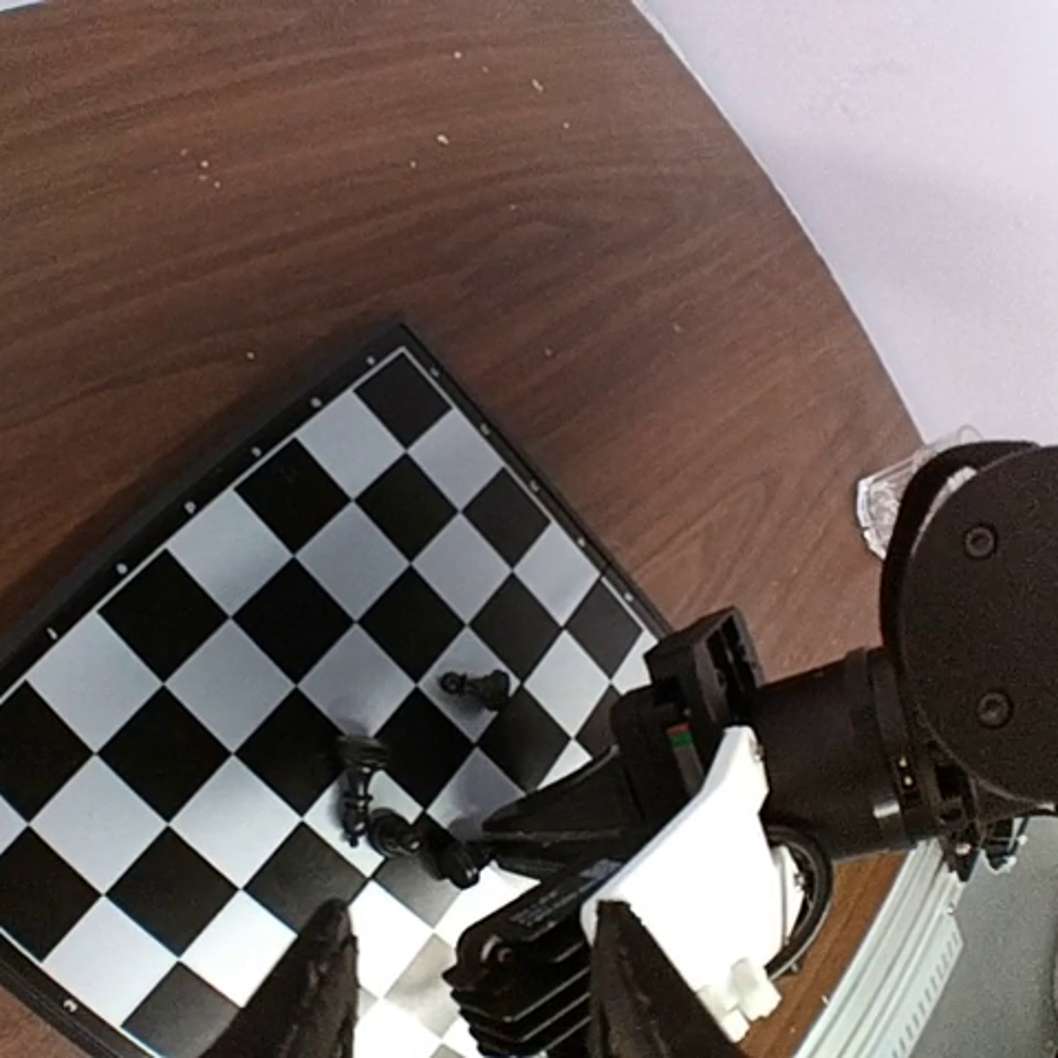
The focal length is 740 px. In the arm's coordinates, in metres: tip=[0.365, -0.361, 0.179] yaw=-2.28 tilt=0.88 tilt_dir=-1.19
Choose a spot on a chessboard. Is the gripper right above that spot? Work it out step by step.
Chessboard: at (109, 814)
Where the gripper would land: (251, 847)
Offset right in the image ≈ -0.047 m
Offset up in the image ≈ 0.007 m
Image right, in the arm's axes = (cos(yaw), sin(yaw)) = (cos(-2.28), sin(-2.28)) = (-0.651, -0.759)
Image up, in the arm's axes = (-sin(yaw), cos(yaw)) = (0.759, -0.651)
Move = offset right × image right + offset up × image up = -0.047 × (-0.651, -0.759) + 0.007 × (0.759, -0.651) = (0.036, 0.031) m
Target = tip + move = (0.365, -0.361) + (0.036, 0.031) = (0.401, -0.330) m
Distance to move = √(0.036² + 0.031²) = 0.048 m
Lined up (within 0.02 m)? 0.048 ≥ 0.02, so no
